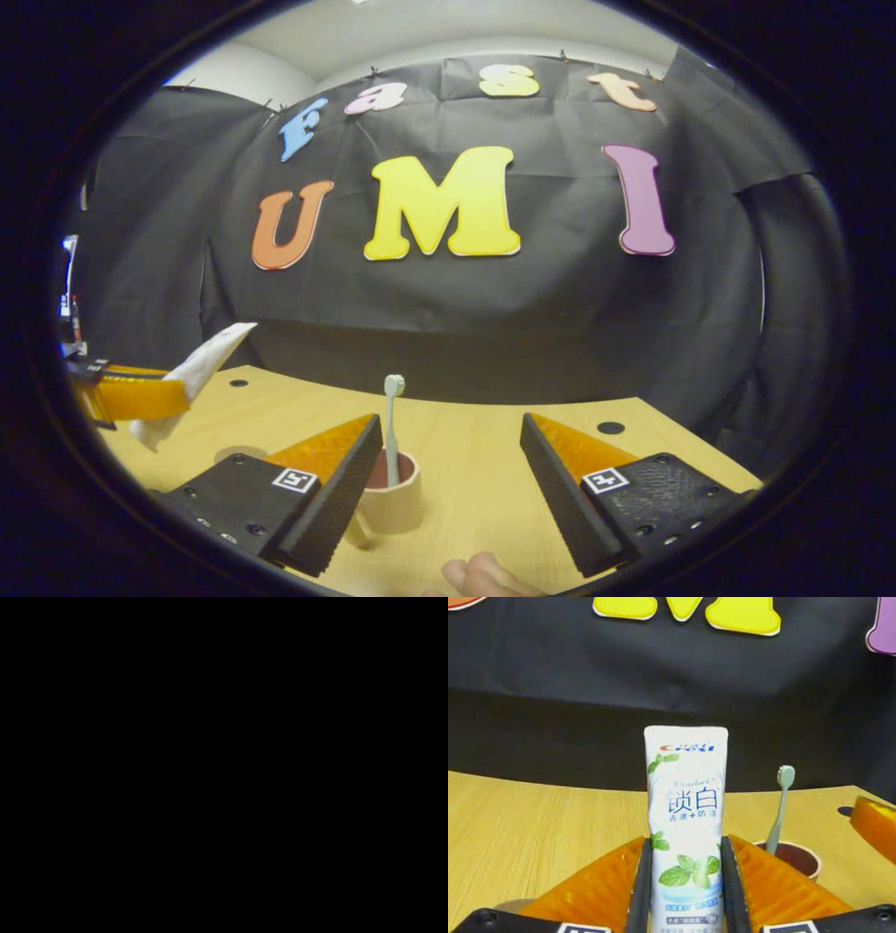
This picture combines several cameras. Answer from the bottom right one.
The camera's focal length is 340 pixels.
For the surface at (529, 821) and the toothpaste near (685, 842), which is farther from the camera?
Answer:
the surface at (529, 821)
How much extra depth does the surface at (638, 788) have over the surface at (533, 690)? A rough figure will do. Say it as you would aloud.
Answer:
one hundred six millimetres
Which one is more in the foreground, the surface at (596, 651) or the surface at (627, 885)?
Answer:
the surface at (627, 885)
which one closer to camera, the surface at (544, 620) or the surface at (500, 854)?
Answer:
the surface at (500, 854)
